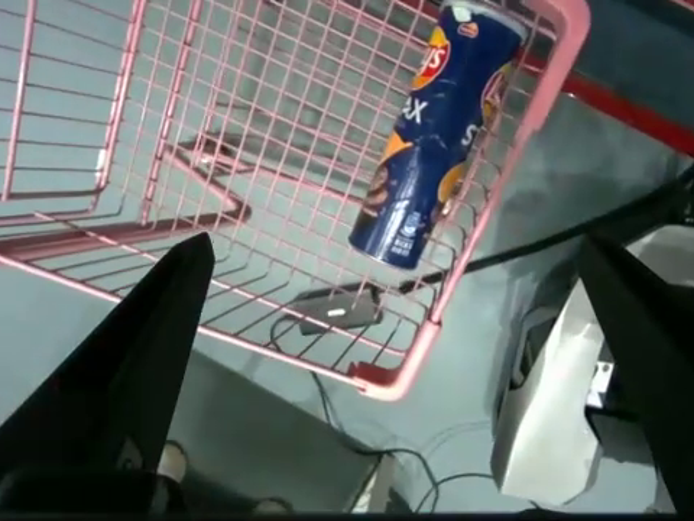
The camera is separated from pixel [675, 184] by 89.1 cm.
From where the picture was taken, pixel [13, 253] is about 43.1 cm away.
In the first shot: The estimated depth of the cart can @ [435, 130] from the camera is 37.3 cm.
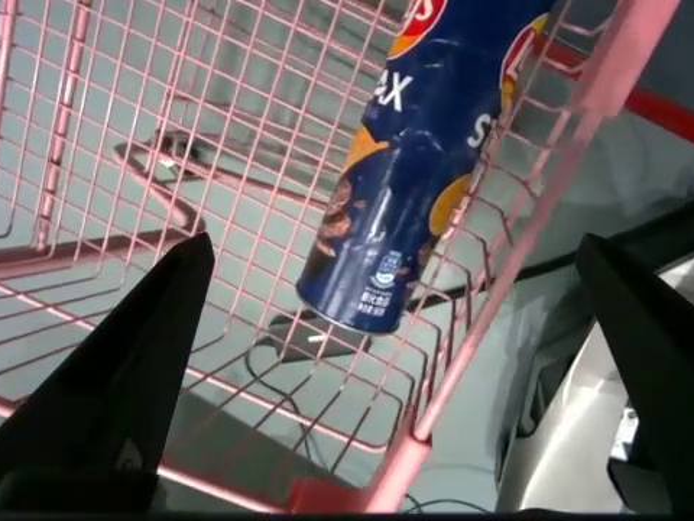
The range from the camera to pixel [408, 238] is 25.1 cm.
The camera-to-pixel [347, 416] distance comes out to 102.7 cm.
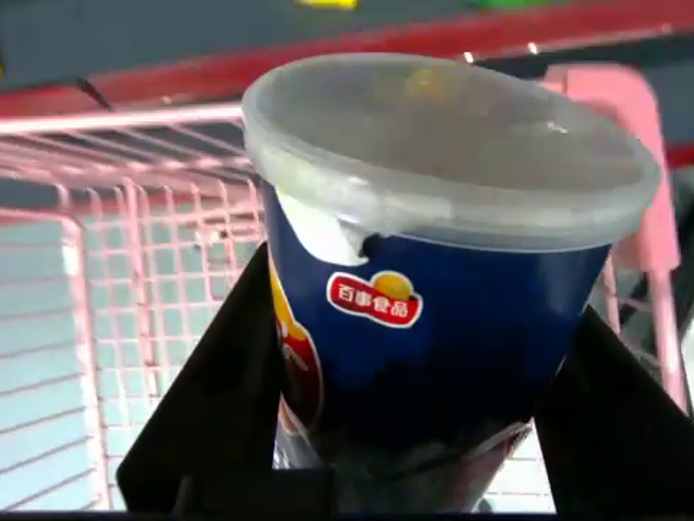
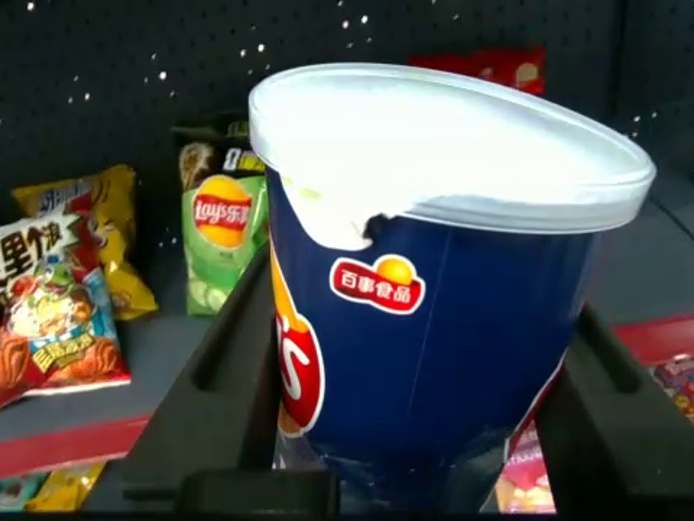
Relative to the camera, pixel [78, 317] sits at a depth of 51.5 cm.
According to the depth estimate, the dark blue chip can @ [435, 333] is 7.8 cm from the camera.
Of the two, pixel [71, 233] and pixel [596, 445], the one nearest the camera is pixel [596, 445].
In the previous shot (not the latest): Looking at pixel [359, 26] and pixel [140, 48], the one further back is pixel [140, 48].
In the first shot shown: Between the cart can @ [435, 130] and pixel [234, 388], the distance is 99.0 cm.
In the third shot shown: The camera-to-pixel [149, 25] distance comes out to 46.6 cm.
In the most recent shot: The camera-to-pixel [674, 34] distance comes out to 53.5 cm.
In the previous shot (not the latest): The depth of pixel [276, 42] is 42.9 cm.
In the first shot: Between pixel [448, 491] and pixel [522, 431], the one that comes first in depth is pixel [522, 431].
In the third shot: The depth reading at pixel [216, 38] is 44.4 cm.
